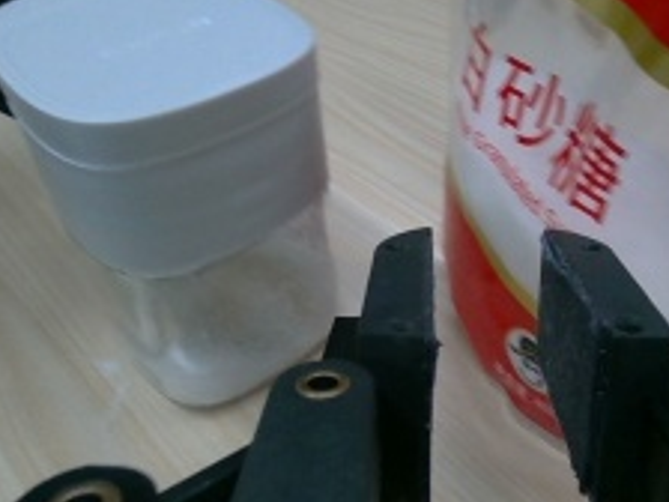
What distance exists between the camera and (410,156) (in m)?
0.326

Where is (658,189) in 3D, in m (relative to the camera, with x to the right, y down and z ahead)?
(0.067, -0.013, 0.125)

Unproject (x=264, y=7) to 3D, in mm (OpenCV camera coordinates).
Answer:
(-20, -71, 193)

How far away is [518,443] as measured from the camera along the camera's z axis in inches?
8.15

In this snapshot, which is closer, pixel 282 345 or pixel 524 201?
pixel 524 201

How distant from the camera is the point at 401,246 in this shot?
0.329 feet

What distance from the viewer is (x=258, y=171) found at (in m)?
0.180

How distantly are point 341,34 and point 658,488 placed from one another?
1.313 feet

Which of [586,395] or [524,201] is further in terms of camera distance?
[524,201]

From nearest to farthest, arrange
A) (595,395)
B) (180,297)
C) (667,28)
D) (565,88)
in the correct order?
(595,395) < (667,28) < (565,88) < (180,297)

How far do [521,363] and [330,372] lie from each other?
0.429ft

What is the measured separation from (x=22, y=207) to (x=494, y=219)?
0.233m

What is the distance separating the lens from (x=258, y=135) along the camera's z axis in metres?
0.174

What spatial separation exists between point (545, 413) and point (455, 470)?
0.110 ft

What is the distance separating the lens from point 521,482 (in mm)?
197

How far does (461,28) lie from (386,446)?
146 millimetres

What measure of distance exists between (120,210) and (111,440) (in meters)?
0.090

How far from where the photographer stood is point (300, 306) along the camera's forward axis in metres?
0.244

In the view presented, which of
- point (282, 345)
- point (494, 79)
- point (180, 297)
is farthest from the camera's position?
point (282, 345)

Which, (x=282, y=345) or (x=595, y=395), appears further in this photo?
(x=282, y=345)

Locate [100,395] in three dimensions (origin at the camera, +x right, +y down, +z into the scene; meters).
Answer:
(-0.079, 0.050, 0.237)

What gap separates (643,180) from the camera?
0.126m

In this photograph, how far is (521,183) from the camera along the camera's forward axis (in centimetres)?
16.2
